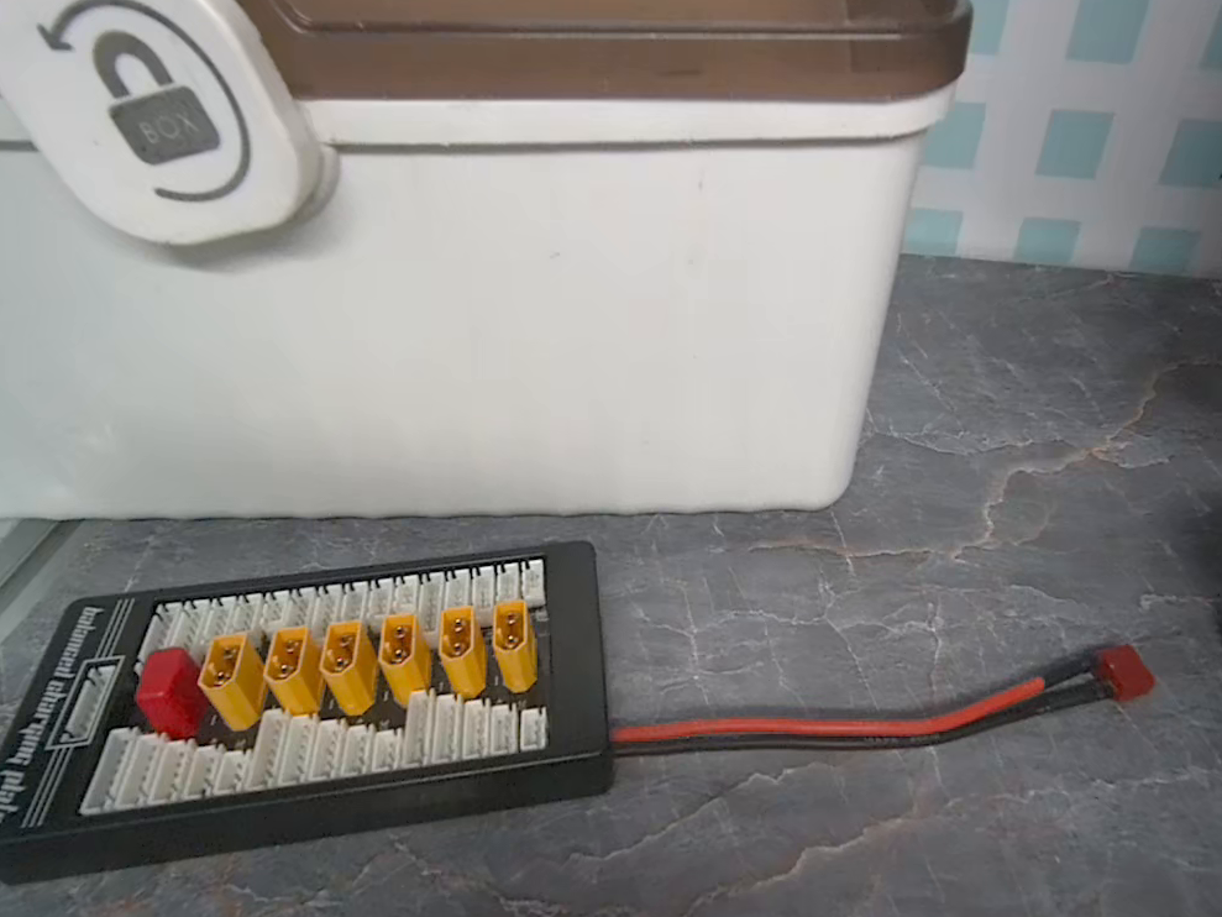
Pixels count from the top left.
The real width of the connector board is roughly 69 mm.
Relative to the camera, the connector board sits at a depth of 195 mm.
